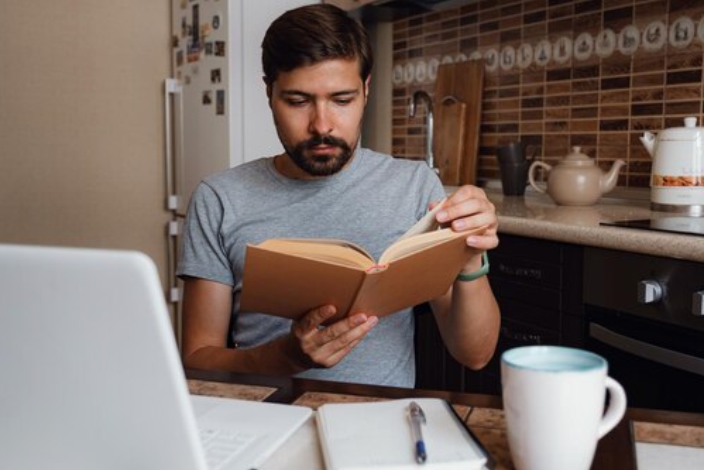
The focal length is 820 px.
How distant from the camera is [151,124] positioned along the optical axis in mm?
3685

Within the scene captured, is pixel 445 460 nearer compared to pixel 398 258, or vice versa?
pixel 445 460

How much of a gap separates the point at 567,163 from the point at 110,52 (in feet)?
7.35

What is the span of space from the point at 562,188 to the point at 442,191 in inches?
31.1

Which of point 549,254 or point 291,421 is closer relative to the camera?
point 291,421

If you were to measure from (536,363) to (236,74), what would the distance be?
8.13 feet

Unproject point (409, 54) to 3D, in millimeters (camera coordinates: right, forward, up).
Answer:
(229, 3237, 716)

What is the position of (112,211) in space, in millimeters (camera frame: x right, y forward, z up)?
(-1072, 3645, 107)

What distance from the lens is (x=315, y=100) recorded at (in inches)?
54.4

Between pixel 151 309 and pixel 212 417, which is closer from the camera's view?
pixel 151 309

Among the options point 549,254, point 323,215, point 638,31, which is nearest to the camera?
point 323,215

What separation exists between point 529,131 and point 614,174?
1.82 ft

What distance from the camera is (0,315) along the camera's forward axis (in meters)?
0.57

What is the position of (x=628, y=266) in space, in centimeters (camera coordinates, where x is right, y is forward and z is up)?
(56, 166, -6)

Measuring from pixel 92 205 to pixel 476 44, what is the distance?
6.00 ft

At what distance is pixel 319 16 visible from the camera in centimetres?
137

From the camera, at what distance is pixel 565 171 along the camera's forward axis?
7.16 feet

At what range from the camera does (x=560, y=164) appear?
2217 mm

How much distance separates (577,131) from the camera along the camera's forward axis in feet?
8.22

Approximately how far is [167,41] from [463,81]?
4.85 feet

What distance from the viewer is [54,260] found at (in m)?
0.54

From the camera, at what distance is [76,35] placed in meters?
3.52

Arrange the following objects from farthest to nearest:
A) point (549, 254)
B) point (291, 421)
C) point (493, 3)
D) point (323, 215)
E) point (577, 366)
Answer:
point (493, 3) → point (549, 254) → point (323, 215) → point (291, 421) → point (577, 366)
